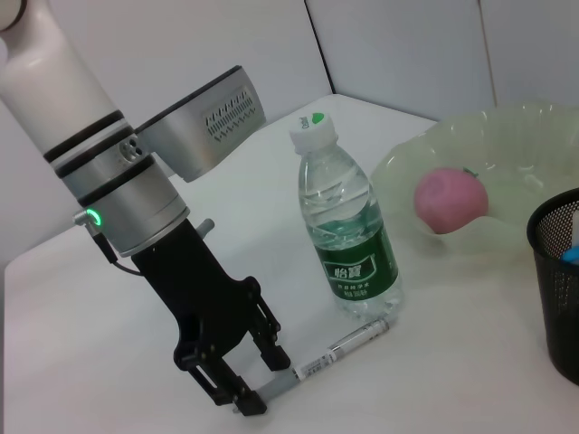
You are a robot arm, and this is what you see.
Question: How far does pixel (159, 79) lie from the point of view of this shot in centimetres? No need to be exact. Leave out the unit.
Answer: 85

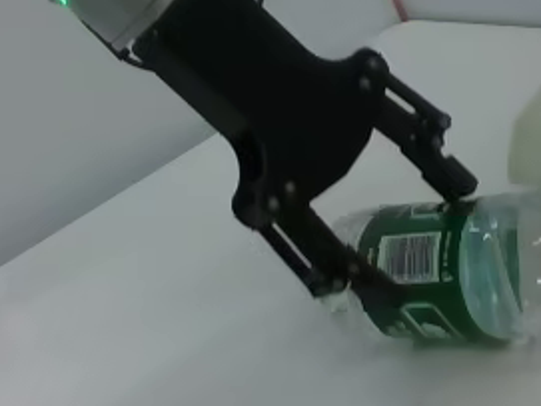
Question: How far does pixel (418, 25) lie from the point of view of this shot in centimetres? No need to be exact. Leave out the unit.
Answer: 98

